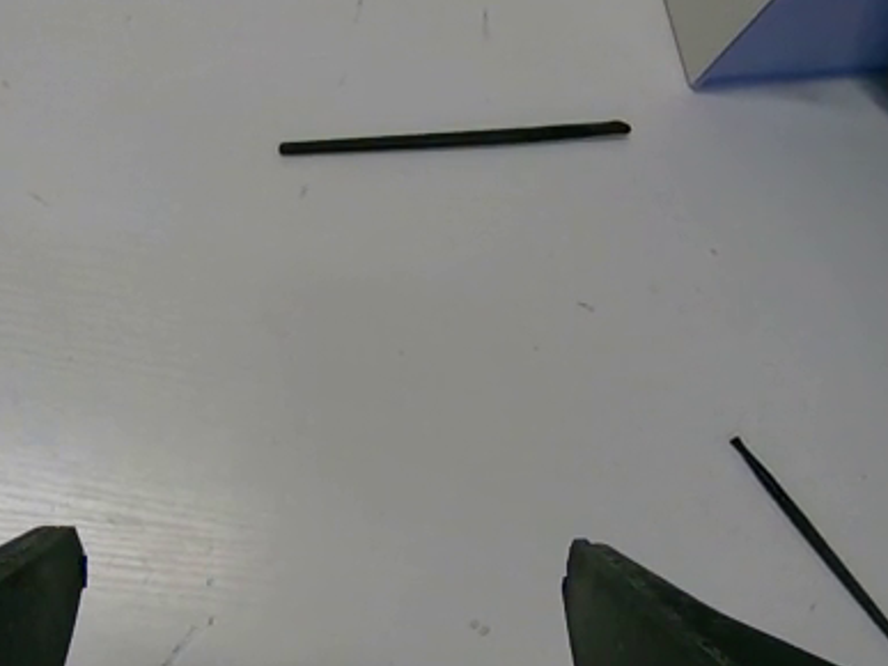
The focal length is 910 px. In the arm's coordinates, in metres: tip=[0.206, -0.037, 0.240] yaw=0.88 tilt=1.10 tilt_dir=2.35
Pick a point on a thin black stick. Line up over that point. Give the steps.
Thin black stick: pixel (783, 501)
Spot straight below the gripper: (232, 608)
Gap right in the image: about 0.258 m
Gap up in the image: about 0.054 m
Image right, in the arm's axes = (cos(yaw), sin(yaw)) = (cos(0.88), sin(0.88)) = (0.637, 0.771)
Image up, in the arm's axes = (-sin(yaw), cos(yaw)) = (-0.771, 0.637)
Move = gap right * image right + gap up * image up = 0.258 * (0.637, 0.771) + 0.054 * (-0.771, 0.637) = (0.123, 0.233) m
Target = tip + move = (0.206, -0.037) + (0.123, 0.233) = (0.329, 0.196) m
Distance to move = sqrt(0.123^2 + 0.233^2) = 0.263 m
Already lined up (within 0.02 m)? 0.263 >= 0.02, so no
